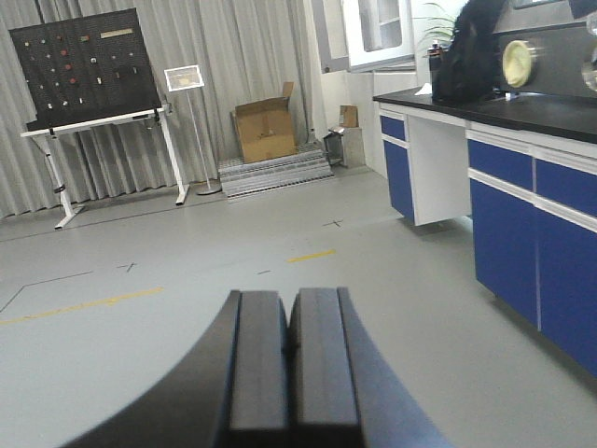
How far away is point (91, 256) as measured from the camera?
10.387 feet

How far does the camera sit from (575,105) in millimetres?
1370

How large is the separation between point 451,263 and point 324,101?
283.5 centimetres

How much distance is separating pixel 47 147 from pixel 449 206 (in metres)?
3.405

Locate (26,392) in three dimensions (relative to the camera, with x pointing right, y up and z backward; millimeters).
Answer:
(-1000, -719, -1766)

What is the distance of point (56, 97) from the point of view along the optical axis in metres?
3.775

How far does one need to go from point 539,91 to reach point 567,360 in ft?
2.806

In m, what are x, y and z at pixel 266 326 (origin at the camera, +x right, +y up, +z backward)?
(-0.005, -0.026, -0.100)

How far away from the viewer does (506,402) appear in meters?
1.334

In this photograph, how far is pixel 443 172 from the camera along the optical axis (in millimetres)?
2381

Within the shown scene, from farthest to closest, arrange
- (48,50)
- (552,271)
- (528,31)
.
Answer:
1. (48,50)
2. (528,31)
3. (552,271)

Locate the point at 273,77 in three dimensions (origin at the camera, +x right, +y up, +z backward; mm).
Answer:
(-156, 1272, -4678)

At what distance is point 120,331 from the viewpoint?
2.088 meters

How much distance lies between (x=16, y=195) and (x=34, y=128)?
114.3cm

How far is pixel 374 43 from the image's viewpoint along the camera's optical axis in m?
2.661

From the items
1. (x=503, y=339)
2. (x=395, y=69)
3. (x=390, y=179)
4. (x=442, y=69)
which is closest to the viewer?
(x=503, y=339)

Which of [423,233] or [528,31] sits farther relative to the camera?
[423,233]

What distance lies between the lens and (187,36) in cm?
444.2

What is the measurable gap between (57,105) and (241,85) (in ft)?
5.575

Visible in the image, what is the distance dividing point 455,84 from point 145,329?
1657mm

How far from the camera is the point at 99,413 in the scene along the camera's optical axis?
158.0 cm

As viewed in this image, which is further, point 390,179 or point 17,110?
point 17,110

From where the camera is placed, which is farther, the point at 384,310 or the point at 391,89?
the point at 391,89
